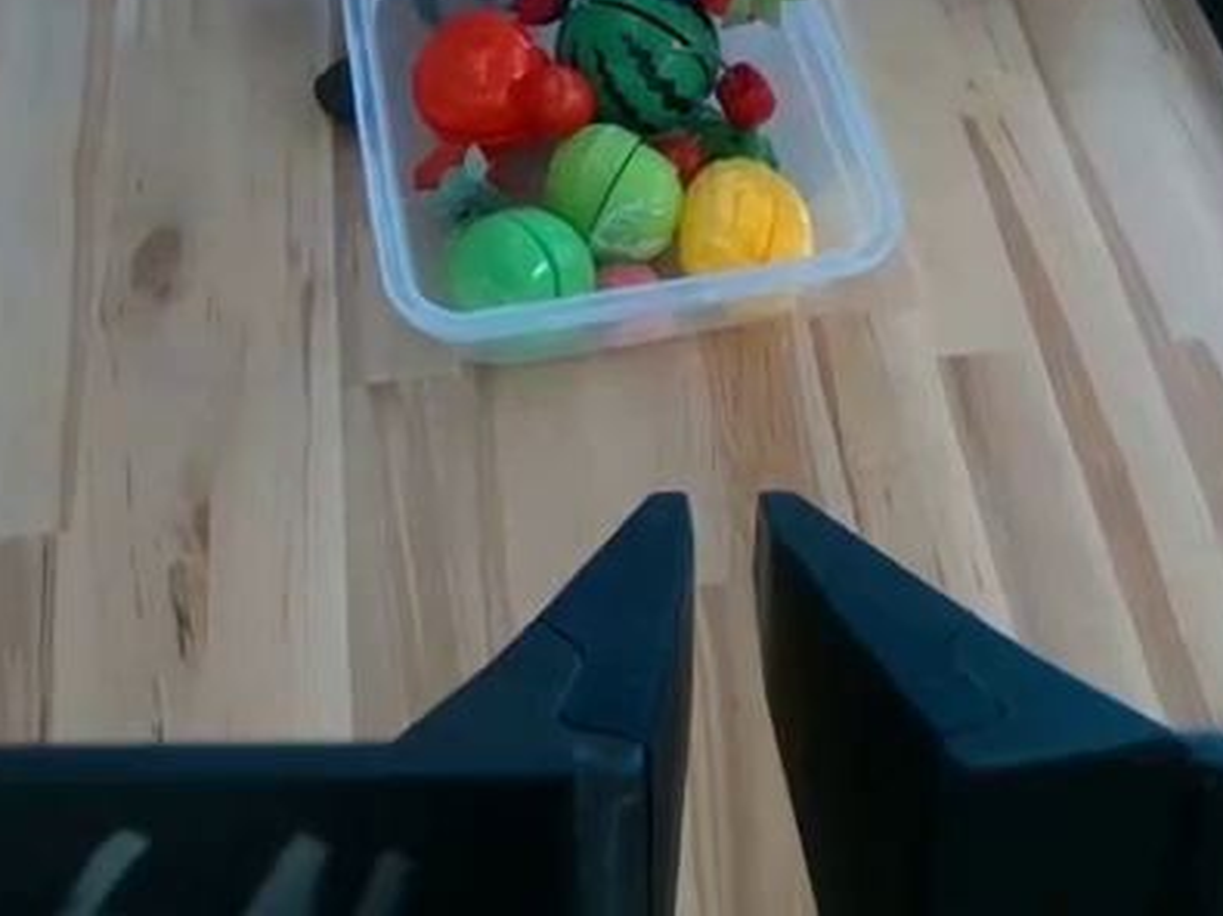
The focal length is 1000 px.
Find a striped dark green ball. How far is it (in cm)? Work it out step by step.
Position in the image: (645, 41)
Edge pixels: (555, 54), (719, 54)
Apparent size = 719 - 555 = 164 px
Real size ≈ 6.5 cm
Distance = focal length · real size / apparent size = 1000 · 6.5 / 164 = 39.6 cm
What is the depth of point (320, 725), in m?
0.33
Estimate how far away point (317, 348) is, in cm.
38.6
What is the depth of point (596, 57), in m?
0.38
